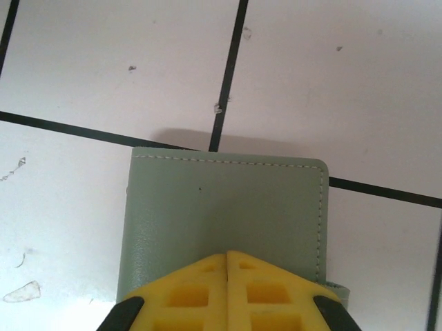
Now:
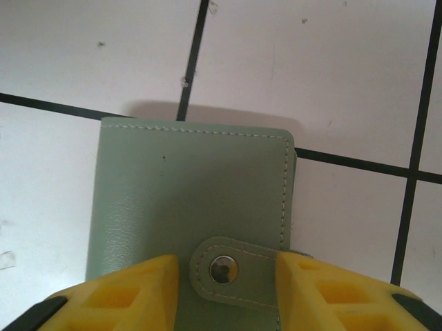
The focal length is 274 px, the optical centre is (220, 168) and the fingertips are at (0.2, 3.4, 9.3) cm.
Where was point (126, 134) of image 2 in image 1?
[160, 165]
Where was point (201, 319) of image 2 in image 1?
out of view
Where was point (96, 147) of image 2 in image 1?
[127, 175]
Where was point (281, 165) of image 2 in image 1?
[316, 195]
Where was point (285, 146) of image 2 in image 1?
[320, 176]
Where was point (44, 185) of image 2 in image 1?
[72, 213]
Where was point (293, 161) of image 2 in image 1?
[327, 191]
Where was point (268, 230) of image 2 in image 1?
[304, 260]
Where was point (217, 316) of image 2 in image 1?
out of view
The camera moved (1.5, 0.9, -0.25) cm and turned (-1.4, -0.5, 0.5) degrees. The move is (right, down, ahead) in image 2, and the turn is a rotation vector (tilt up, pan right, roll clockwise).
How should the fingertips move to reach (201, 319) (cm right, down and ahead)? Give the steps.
Same point in image 1: out of view, so can't triangulate
Depth by eye ~ 9.4 cm
Right of the camera = (x - centre x) * depth / focal length = (201 - 220) * 9.4 / 274 = -0.7 cm
Down from the camera = (y - centre y) * depth / focal length = (319 - 168) * 9.4 / 274 = 5.2 cm
From the fingertips = (right, down, depth) - fingertips = (-0.7, 5.2, 9.4) - (0.2, 3.4, 9.3) = (-0.9, 1.8, 0.1) cm
Between the fingers? maybe
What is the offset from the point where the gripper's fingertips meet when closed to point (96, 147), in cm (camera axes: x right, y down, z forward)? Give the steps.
Same point in image 1: (127, 175)
Lens distortion: small
Corrected for the turn = (127, 175) rotated by (1.4, 0.5, -0.5) degrees = (130, 169)
Parallax in x = 130 - 96 = 34 px
Pixels from centre = 130 - 220 = -90 px
Depth = (focal length * move right - pixels from centre * move ahead) / parallax = (274 * 1.5 - (-90) * (-0.25)) / 34 = (411 - 22.5) / 34 = 388.5 / 34 = 11.4 cm
Right of the camera = (x - centre x) * depth / focal length = (96 - 220) * 11.4 / 274 = -5.2 cm
Down from the camera = (y - centre y) * depth / focal length = (147 - 168) * 11.4 / 274 = -0.9 cm
From the fingertips = (right, down, depth) - fingertips = (-5.2, -0.9, 11.4) - (0.2, 3.4, 9.3) = (-5.4, -4.3, 2.1) cm
Between the fingers? no
